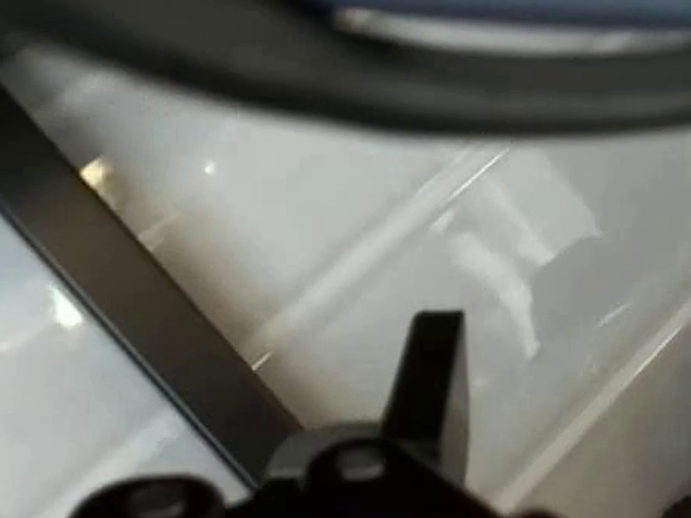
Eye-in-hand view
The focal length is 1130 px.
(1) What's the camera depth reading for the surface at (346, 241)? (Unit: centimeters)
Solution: 42
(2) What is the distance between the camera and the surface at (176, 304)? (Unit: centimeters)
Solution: 39
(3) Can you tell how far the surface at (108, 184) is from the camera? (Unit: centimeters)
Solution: 40
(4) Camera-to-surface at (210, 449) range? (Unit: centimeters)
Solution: 39
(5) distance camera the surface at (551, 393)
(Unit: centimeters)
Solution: 43
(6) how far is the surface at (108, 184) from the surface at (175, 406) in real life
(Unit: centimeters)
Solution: 8
